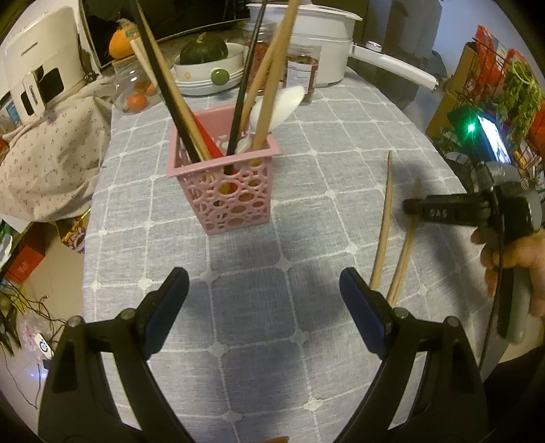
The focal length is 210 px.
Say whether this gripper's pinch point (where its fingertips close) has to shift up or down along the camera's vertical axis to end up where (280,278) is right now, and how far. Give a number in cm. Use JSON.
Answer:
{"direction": "down", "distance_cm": 2.5}

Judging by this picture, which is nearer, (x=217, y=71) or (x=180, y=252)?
(x=180, y=252)

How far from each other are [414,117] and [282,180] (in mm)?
1213

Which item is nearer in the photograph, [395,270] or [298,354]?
[298,354]

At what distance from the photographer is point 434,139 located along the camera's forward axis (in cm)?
46.0

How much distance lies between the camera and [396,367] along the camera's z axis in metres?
0.042

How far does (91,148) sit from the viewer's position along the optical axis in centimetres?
38.4

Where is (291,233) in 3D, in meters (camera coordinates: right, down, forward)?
(0.028, 0.020, 0.211)

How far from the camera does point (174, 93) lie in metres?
0.134

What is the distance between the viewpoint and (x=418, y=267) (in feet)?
0.600

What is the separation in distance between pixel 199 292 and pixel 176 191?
0.408 ft

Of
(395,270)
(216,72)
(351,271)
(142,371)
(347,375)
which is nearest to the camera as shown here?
(142,371)

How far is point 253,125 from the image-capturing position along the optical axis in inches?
5.59

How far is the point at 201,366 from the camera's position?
143 mm

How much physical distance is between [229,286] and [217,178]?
0.327 feet

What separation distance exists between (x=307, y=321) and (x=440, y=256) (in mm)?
185

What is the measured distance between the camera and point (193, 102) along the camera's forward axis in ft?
1.124

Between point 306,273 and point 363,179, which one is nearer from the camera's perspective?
point 306,273

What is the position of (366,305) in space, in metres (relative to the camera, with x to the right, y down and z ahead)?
(0.045, 0.040, 0.078)

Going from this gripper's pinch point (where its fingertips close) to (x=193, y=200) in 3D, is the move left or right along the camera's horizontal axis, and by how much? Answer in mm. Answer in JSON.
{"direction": "left", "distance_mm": 54}

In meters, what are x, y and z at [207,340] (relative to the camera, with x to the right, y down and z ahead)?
(-0.050, 0.111, 0.156)

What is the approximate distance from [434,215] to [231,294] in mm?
200

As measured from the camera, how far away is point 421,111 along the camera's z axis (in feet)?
3.152

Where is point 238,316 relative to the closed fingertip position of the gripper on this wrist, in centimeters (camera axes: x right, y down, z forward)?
(-2.1, 5.5, 3.9)

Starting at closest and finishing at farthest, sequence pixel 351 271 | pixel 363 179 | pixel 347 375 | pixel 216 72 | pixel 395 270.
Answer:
pixel 351 271 < pixel 347 375 < pixel 395 270 < pixel 363 179 < pixel 216 72

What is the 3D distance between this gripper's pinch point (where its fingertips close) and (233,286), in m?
0.067

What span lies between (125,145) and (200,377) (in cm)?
35.2
